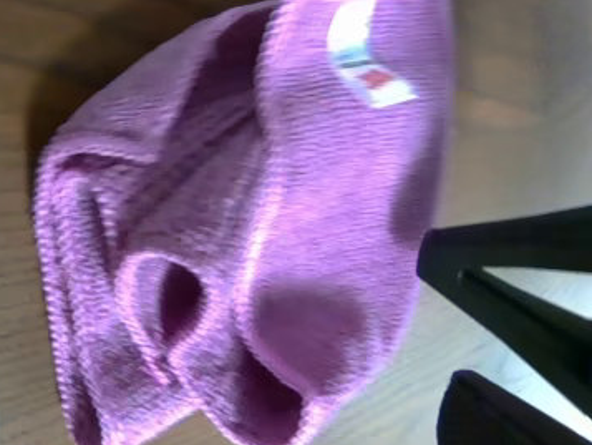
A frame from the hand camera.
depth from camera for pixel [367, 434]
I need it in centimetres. 32.4 cm
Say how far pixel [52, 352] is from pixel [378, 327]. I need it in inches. 4.3 in
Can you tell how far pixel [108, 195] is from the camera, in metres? 0.120 m
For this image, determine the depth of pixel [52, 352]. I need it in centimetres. 14.4 cm
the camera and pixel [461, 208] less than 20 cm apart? no
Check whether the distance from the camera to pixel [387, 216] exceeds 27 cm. no
